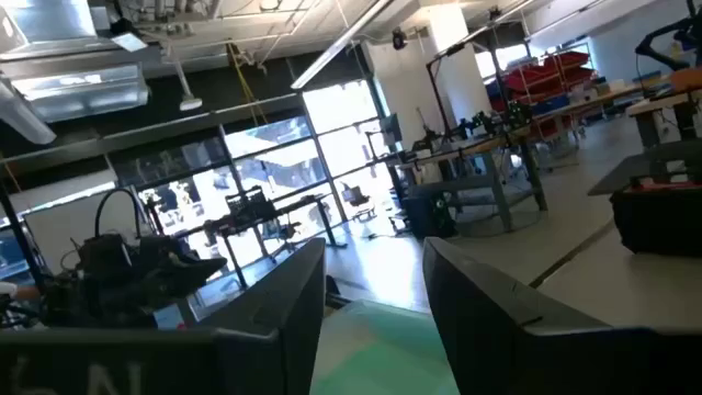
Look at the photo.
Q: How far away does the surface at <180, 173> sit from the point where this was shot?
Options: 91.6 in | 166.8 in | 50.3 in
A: 166.8 in
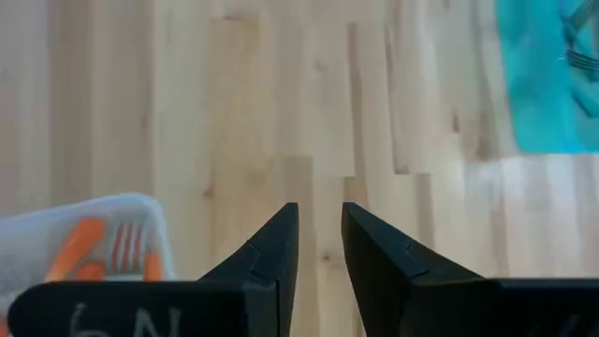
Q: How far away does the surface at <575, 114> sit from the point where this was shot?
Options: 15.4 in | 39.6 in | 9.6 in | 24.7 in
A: 15.4 in
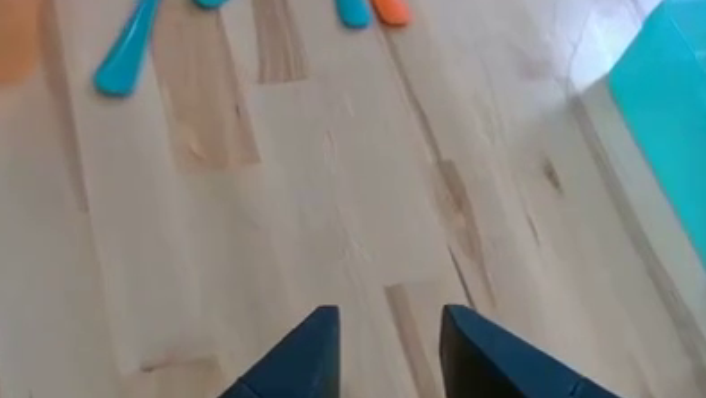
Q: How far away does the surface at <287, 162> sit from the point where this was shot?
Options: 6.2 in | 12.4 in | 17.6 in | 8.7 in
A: 12.4 in
